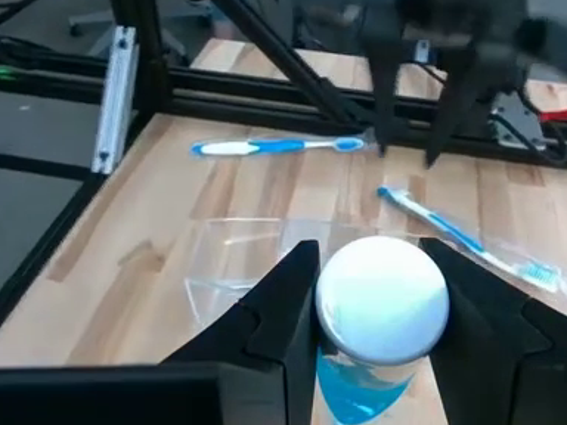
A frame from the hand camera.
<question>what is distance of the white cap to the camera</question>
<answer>roughly 80 mm</answer>
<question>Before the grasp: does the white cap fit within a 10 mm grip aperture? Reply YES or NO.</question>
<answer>NO</answer>
